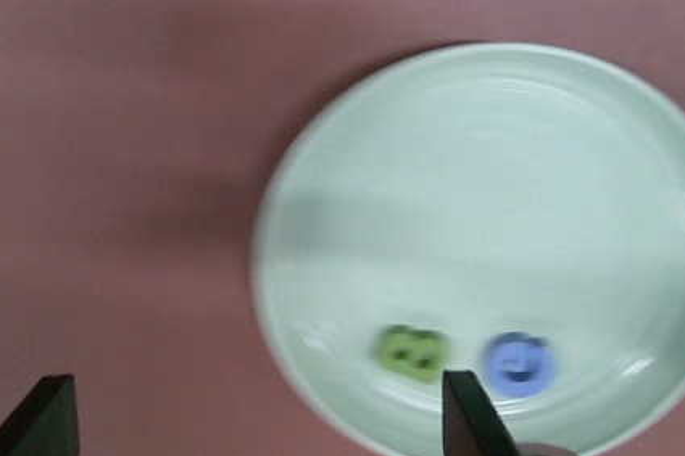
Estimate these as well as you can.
* **blue letter position in the image:** (521,361)
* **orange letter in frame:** N
